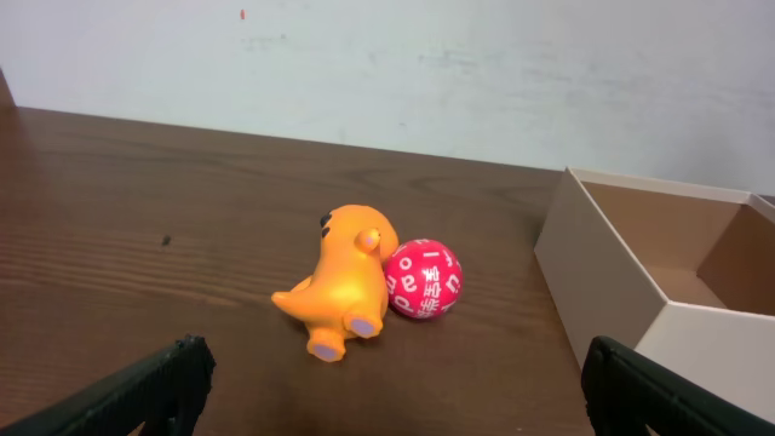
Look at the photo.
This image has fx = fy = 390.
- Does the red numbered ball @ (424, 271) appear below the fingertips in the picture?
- no
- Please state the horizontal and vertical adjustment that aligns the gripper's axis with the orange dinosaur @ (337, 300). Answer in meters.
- 0.034 meters left, 0.086 meters down
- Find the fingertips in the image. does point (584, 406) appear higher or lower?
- lower
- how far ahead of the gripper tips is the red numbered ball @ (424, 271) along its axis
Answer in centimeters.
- approximately 17.4 centimeters
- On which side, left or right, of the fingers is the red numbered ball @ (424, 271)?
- right
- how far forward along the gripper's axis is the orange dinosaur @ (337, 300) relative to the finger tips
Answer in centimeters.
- approximately 13.4 centimeters
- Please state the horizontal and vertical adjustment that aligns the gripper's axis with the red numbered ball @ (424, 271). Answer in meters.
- 0.025 meters right, 0.091 meters down
